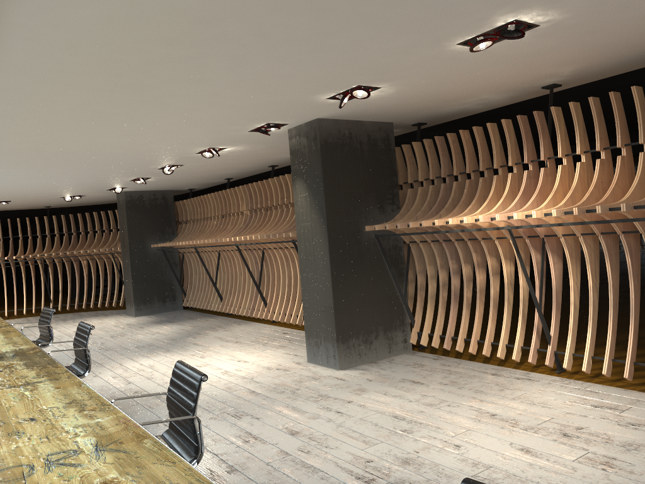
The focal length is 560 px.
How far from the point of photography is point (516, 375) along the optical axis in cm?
535

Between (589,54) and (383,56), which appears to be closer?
(383,56)

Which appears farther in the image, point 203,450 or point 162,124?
point 162,124

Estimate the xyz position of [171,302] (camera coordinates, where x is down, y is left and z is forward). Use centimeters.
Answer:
(161, 347, 1278)

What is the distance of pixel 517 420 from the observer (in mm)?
4185

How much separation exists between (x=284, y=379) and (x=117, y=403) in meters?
1.69

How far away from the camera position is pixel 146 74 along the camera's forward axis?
13.3 ft

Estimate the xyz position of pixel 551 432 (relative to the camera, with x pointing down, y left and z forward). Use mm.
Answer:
(1399, -1600, 3904)

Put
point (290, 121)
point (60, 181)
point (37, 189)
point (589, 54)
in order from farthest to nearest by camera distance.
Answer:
point (37, 189) > point (60, 181) > point (290, 121) > point (589, 54)

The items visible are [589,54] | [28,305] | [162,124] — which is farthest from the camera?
[28,305]

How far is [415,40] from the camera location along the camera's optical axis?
380cm

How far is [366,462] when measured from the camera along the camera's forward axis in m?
3.66

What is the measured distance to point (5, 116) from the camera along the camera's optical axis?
4.92 metres

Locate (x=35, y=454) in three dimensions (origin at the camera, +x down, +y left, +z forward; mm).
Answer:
(884, 1144, 2228)

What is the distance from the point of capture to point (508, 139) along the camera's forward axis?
5.65m

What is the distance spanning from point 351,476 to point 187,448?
1.13 meters

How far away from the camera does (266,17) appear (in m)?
3.18

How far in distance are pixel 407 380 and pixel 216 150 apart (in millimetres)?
4058

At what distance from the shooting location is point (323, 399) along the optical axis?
511 cm

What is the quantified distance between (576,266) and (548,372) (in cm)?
107

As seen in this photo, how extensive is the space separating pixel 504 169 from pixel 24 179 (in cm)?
744

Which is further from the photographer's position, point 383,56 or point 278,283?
point 278,283

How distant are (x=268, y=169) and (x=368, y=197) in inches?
175
